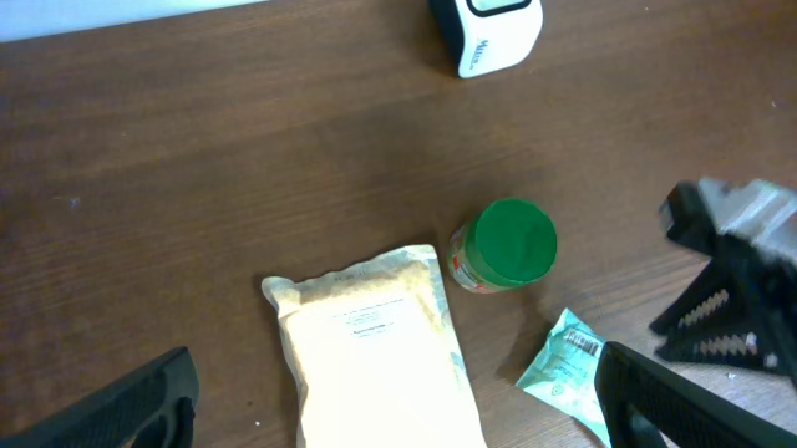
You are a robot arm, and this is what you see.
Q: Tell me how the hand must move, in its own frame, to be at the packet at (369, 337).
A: 2.4 cm left; 15.2 cm down; 18.1 cm forward
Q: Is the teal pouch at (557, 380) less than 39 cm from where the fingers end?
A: yes
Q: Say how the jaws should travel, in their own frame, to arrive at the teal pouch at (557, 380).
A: 12.9 cm right; 18.5 cm down; 16.7 cm forward
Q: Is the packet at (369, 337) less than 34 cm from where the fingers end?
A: yes
